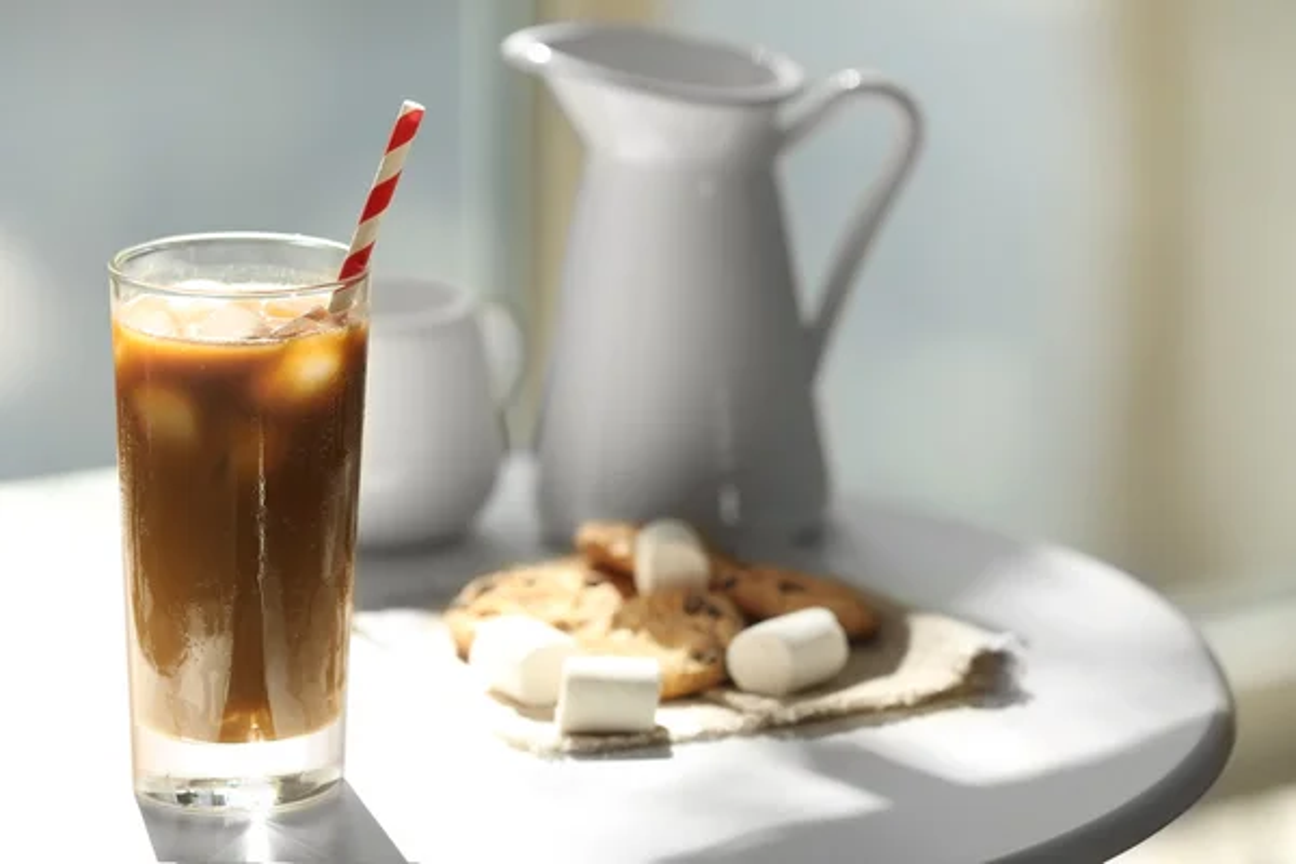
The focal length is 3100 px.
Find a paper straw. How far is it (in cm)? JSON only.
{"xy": [379, 197], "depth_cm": 82.5}
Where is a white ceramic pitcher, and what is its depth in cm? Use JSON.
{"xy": [690, 281], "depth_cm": 102.9}
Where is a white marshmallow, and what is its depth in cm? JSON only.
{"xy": [789, 653], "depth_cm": 90.3}
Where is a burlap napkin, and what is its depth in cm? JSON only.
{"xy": [862, 690], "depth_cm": 91.3}
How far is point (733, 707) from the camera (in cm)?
90.2
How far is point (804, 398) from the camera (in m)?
1.05
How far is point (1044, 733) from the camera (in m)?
0.89
